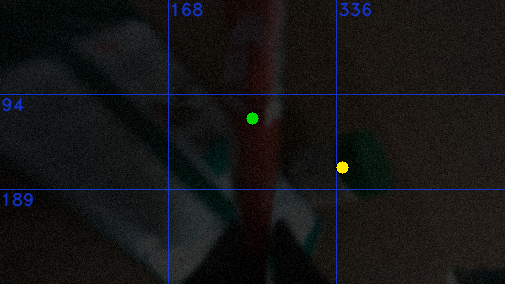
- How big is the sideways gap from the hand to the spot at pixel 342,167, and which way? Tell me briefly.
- Best guess: 3.1 inches to the right.
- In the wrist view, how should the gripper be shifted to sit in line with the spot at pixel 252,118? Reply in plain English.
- 0.0 inches to the right and 2.0 inches up, then it's aligned.
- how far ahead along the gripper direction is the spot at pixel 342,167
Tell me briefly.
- Around 5.0 inches forward.
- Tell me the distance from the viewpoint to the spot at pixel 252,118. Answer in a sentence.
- Its depth is about 2.5 inches.
